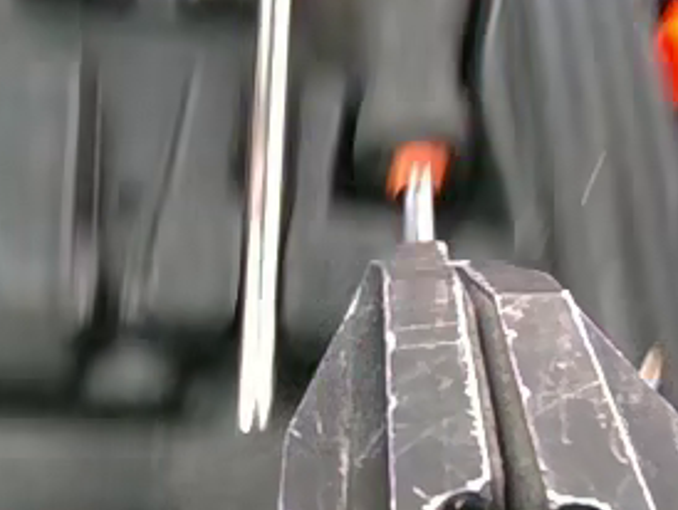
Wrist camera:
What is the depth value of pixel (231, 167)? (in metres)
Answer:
0.148
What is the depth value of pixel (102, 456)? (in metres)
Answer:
0.129
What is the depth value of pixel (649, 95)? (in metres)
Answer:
0.152
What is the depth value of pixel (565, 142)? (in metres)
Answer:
0.145
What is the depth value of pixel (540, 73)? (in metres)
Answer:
0.151
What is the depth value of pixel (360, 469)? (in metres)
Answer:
0.068
